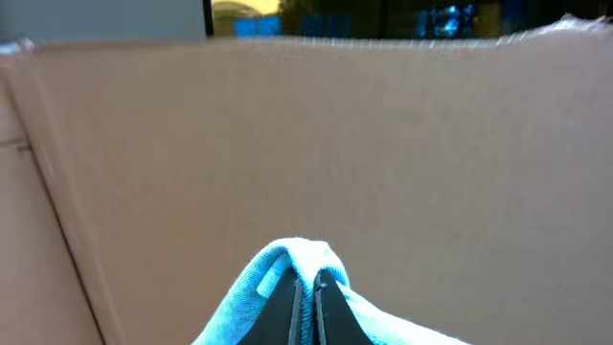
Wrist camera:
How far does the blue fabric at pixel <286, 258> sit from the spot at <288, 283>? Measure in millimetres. 17 mm.
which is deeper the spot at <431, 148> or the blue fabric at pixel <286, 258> The spot at <431, 148>.
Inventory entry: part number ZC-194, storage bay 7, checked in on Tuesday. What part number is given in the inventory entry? ZC-194
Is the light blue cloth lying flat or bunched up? The cloth is bunched up into a peak where the gripper is.
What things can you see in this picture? Light blue cloth, dark gripper fingers, brown cardboard-like panels
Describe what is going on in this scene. Dark gripper fingers are at a piece of light blue cloth near the bottom of the view. Behind it is a large plain brown surface that looks like cardboard, with a dark strip and some bright blue and yellow patches above its top edge.
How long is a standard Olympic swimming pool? A standard Olympic swimming pool is 50 metres long.
